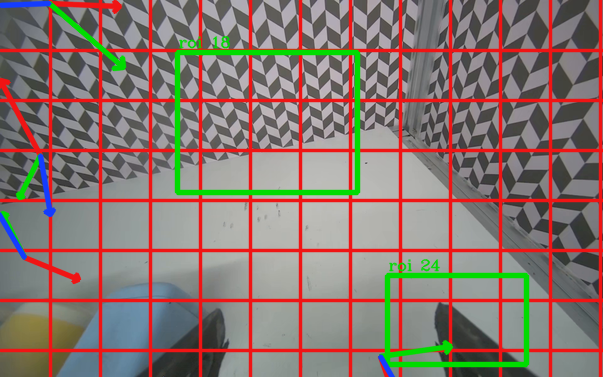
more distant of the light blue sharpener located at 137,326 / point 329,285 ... point 329,285
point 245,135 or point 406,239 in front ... point 406,239
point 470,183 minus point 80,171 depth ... -75 mm
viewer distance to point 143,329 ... 141 mm
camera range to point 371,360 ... 175 mm
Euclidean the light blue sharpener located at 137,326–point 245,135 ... 385 mm
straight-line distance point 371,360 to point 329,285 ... 69 mm
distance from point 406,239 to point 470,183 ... 201 mm
